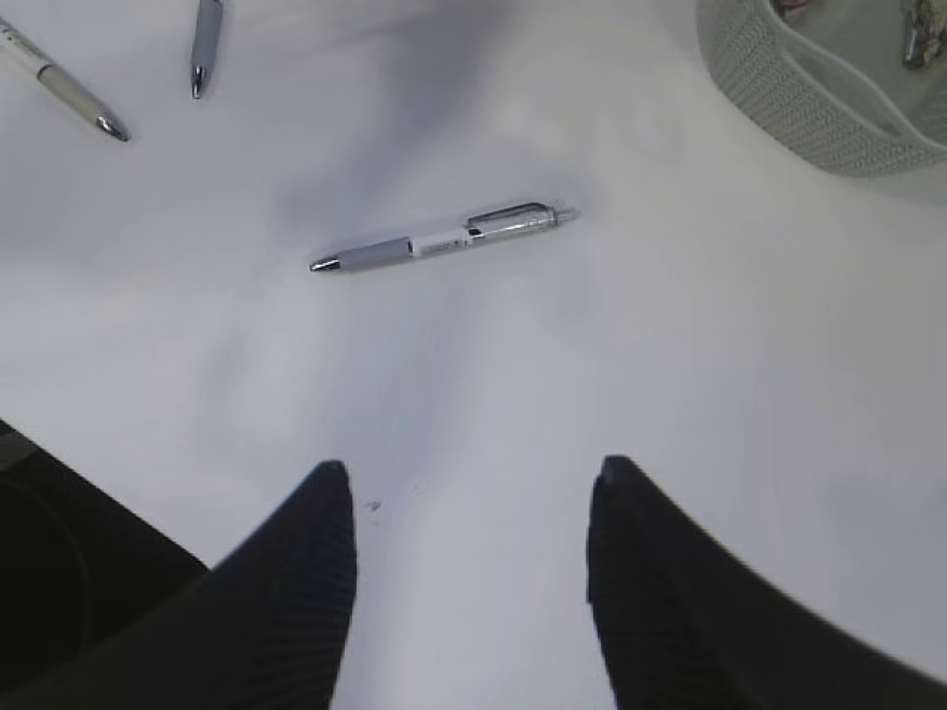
In a mirrored copy of this image, which would be further right, the blue-grey pen located at (201, 28) or the silver pen located at (530, 218)?
the blue-grey pen

In this frame rotated by 180 degrees, is the silver pen located at (530, 218) to the left or right of the blue-grey pen located at (201, 28)?
left

A graduated filter darkens the photo progressively toward its bottom edge. Which of the blue-grey pen located at (201, 28) or the silver pen located at (530, 218) gets darkened more?
the silver pen

